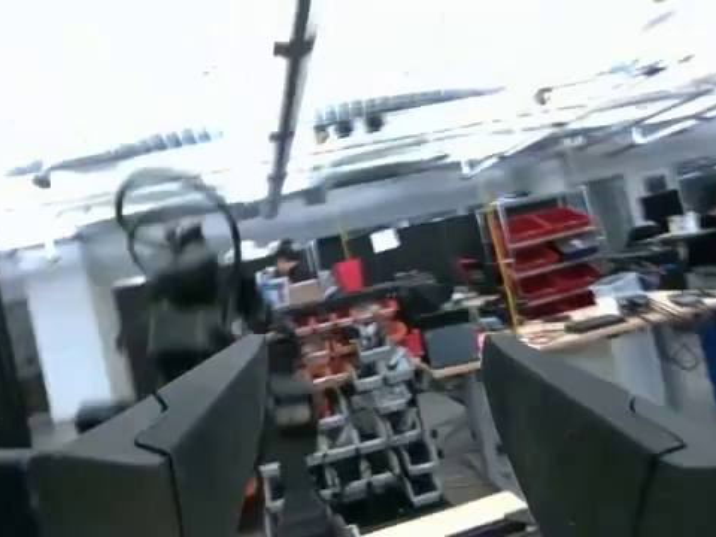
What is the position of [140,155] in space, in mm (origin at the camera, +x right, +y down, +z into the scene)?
(-1890, -980, 4050)

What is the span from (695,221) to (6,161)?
6365 millimetres

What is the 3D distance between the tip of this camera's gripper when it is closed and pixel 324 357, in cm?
228.1

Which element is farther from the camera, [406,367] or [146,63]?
[146,63]

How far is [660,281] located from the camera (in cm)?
489.5

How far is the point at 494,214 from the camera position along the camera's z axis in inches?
202.78

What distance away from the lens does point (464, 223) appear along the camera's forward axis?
5.074 meters

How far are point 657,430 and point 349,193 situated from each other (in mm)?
5025

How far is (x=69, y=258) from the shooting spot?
14.929 ft

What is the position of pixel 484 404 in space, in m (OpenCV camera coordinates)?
(0.705, 0.769, 2.746)

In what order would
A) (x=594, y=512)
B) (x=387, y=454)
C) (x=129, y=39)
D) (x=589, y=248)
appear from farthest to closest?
(x=589, y=248) > (x=129, y=39) > (x=387, y=454) > (x=594, y=512)

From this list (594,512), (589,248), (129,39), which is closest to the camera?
(594,512)

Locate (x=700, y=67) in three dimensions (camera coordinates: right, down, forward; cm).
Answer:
(344.0, -202.3, 503.8)

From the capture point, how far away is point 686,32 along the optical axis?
439.4 cm

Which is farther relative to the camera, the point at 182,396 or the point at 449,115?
the point at 449,115

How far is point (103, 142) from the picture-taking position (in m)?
3.794

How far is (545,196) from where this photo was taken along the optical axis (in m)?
5.247

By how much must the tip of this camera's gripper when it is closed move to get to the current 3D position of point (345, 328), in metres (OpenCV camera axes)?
(-0.069, 0.276, 2.241)

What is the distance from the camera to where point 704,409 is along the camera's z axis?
122.08 inches

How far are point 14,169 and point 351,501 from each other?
147.27 inches

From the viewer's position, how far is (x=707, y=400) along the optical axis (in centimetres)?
319.6

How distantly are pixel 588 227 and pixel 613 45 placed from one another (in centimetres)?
176.9

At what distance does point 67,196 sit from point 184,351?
4.736 metres

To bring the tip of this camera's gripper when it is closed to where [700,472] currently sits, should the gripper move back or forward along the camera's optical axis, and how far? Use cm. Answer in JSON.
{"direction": "back", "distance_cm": 5.5}

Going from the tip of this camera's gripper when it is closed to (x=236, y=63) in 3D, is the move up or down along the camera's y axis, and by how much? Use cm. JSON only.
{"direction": "up", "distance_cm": 149.0}

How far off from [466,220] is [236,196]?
2.368 m

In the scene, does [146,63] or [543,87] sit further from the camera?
[543,87]
